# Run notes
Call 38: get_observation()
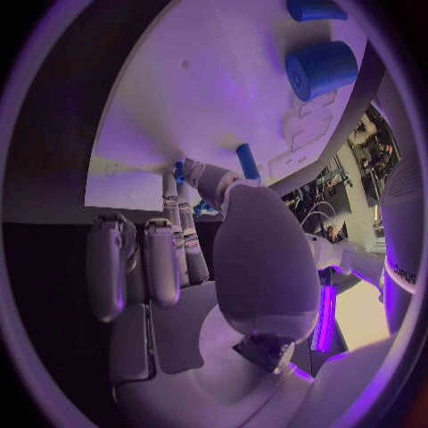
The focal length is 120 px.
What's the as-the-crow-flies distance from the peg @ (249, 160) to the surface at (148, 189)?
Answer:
5.4 inches.
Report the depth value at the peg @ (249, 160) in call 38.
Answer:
4.6 inches.
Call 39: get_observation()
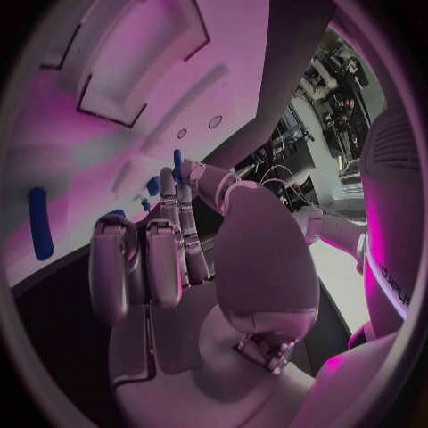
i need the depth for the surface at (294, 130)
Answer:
40.7 inches.
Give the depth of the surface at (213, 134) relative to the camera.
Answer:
7.1 inches.
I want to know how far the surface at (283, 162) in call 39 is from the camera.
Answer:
48.7 inches.
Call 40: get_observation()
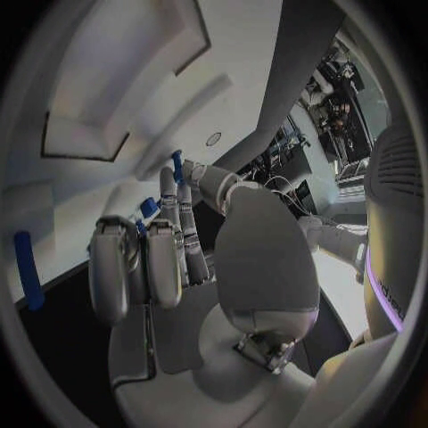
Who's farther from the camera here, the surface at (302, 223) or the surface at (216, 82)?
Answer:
The surface at (302, 223).
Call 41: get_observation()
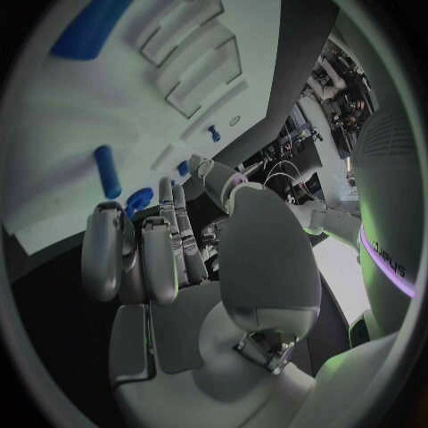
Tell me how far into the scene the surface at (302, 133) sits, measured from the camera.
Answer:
43.5 inches.
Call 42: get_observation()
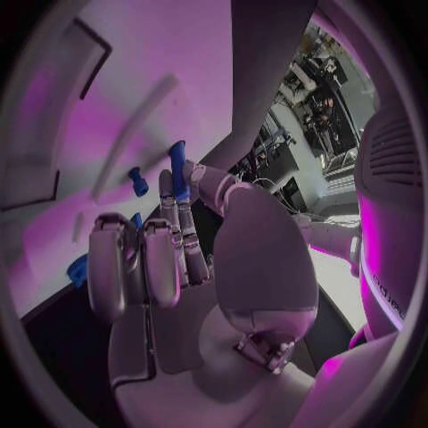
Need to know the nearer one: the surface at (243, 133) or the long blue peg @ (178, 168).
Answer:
The long blue peg @ (178, 168).
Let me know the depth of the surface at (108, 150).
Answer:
2.4 inches.
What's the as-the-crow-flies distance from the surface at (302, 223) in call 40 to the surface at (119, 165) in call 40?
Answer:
21.3 inches.
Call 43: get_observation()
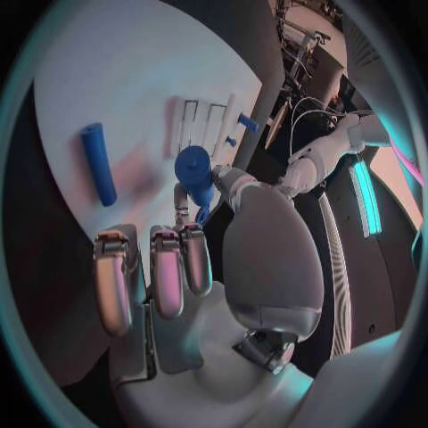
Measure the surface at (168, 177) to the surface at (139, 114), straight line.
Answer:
3.1 inches.
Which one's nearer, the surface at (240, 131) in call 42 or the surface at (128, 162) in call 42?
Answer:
The surface at (128, 162) in call 42.
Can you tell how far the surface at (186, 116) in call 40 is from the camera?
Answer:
3.2 inches.
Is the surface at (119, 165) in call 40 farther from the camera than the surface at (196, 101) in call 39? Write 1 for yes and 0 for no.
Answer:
0
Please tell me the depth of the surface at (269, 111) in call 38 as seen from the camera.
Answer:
3.9 inches.
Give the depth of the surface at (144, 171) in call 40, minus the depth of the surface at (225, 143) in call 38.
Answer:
-0.9 inches.
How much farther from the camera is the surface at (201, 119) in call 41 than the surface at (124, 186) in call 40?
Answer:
1.6 inches.
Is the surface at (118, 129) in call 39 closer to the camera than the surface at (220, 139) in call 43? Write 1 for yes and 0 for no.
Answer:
1
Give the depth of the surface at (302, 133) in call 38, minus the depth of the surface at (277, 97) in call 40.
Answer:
-1.0 inches.
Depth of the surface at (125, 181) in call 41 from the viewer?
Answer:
6.1 inches.
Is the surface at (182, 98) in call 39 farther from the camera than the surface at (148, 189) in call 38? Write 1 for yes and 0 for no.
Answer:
0
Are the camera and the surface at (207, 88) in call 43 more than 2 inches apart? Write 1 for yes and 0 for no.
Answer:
1
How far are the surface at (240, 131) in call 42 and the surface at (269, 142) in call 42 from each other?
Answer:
49.0 inches.
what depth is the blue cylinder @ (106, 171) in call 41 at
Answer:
2.9 inches.
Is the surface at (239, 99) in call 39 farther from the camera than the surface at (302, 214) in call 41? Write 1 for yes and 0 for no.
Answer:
0
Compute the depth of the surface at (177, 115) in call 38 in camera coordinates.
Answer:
3.2 inches.
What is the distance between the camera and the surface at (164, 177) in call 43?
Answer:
5.6 inches.
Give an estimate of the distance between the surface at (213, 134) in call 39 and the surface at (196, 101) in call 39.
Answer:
3.4 inches.
